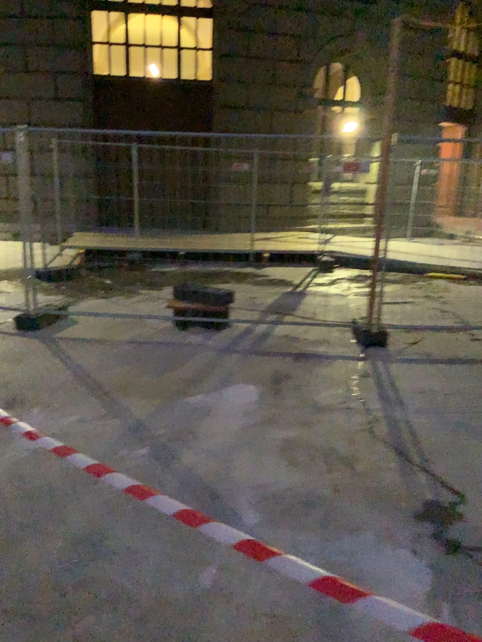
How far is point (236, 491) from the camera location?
2.67m

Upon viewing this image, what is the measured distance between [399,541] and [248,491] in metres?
0.74

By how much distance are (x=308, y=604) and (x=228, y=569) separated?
1.25ft

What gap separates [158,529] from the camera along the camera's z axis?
94.1 inches

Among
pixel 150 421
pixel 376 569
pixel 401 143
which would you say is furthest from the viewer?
pixel 401 143

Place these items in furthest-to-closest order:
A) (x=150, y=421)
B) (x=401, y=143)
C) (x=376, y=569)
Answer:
(x=401, y=143) > (x=150, y=421) > (x=376, y=569)

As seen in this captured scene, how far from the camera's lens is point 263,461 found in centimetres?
298

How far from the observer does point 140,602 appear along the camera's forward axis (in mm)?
1940

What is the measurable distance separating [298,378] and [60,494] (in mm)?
2163

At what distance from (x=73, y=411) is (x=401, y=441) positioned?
2.09 meters

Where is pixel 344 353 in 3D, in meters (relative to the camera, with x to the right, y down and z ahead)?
(0.94, 0.36, 4.85)

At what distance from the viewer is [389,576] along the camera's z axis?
6.89ft

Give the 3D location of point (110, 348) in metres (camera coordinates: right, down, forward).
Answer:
(-1.16, 0.31, 4.77)

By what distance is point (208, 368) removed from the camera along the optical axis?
14.5 feet

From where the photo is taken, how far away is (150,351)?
188 inches

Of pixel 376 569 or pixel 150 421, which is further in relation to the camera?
pixel 150 421

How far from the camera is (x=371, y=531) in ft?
7.82

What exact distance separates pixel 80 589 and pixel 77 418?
150 centimetres

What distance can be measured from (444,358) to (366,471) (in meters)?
2.25

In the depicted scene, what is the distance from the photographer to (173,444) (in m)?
3.12

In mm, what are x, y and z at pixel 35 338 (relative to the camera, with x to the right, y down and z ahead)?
(-1874, 225, 4883)
